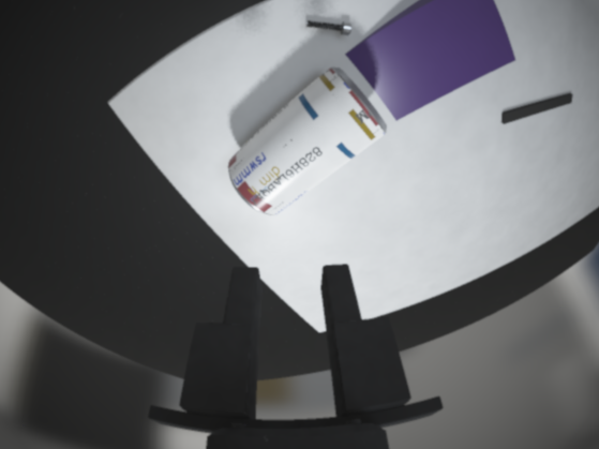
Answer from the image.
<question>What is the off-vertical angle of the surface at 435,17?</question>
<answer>75 deg</answer>
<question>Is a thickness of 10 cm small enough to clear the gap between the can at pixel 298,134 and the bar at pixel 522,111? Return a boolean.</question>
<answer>True</answer>
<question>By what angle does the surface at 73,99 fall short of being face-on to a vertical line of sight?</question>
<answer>0 deg</answer>
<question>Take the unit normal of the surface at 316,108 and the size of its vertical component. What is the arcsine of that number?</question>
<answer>41 deg</answer>
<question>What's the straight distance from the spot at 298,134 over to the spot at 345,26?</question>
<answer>10 cm</answer>
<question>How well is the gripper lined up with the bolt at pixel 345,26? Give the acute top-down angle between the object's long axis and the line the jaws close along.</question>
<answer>5 deg</answer>
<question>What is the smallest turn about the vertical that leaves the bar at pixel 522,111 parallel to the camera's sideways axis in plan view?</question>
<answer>21 deg</answer>
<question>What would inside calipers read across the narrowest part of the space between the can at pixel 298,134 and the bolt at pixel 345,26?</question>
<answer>3 cm</answer>
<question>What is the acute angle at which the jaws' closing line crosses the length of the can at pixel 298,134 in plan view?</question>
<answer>43 deg</answer>
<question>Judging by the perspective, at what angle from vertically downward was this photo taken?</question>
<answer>46 deg</answer>
